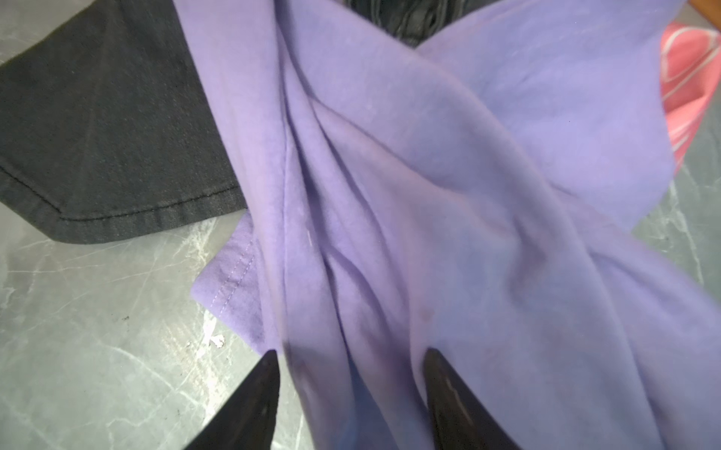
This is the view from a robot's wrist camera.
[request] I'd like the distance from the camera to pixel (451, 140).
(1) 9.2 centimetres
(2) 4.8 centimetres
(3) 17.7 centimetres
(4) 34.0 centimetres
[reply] (1) 9.2 centimetres
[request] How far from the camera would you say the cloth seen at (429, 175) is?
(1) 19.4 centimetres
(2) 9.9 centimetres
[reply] (2) 9.9 centimetres
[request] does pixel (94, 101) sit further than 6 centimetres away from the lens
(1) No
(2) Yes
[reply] (2) Yes
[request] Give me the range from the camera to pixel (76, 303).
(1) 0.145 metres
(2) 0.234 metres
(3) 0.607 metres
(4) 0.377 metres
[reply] (1) 0.145 metres
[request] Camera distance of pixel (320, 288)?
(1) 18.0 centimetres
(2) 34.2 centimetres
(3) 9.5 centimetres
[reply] (3) 9.5 centimetres
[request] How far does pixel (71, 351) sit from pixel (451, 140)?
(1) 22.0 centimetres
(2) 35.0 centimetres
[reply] (1) 22.0 centimetres
